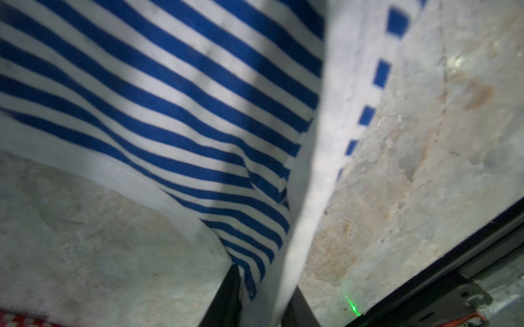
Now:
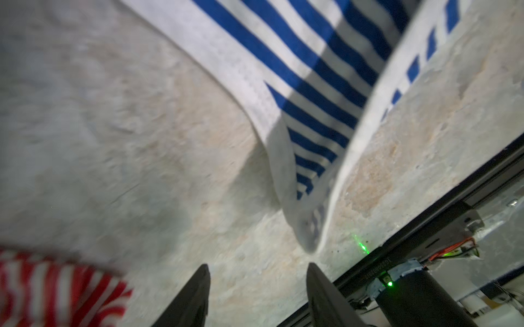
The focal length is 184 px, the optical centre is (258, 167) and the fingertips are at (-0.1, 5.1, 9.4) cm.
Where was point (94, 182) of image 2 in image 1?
[54, 259]
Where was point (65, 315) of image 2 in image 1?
out of view
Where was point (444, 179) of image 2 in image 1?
[422, 251]
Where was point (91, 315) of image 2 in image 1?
out of view
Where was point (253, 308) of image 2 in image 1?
out of view
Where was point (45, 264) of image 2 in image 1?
[15, 323]
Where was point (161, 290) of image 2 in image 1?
out of view
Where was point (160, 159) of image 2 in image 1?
[108, 241]
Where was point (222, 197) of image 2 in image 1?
[171, 269]
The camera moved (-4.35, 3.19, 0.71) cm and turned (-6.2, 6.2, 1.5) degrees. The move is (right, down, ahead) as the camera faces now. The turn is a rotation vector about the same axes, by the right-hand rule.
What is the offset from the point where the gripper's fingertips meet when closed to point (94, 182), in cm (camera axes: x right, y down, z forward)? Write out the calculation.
Match in image 1: (54, 259)
Lens distortion: small
Corrected for the turn = (54, 259) rotated by (6.2, -6.2, -1.5) degrees = (19, 252)
Parallax in x = 19 - 94 = -75 px
Pixels from centre = 19 - 258 = -239 px
Depth = (focal length * move right - pixels from centre * move ahead) / parallax = (184 * (-4.35) - (-239) * 0.71) / (-75) = (-800.4 - (-169.69)) / (-75) = -630.71 / (-75) = 8.4 cm
Right of the camera = (x - centre x) * depth / focal length = (94 - 258) * 8.4 / 184 = -7.5 cm
Down from the camera = (y - centre y) * depth / focal length = (182 - 167) * 8.4 / 184 = 0.7 cm
Offset = (right, down, depth) - fingertips = (-7.5, 0.7, 8.4) - (-0.1, 5.1, 9.4) = (-7.4, -4.4, -1.0) cm
Would closing now pinch that exact spot? no
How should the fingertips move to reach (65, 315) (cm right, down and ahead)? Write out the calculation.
Match in image 1: out of view, so can't triangulate
Depth: about 8.8 cm
Right of the camera: about -9.3 cm
Down from the camera: about 6.7 cm
Offset = (right, down, depth) - fingertips = (-9.3, 6.7, 8.8) - (-0.1, 5.1, 9.4) = (-9.2, 1.6, -0.6) cm
Would closing now pinch that exact spot? no
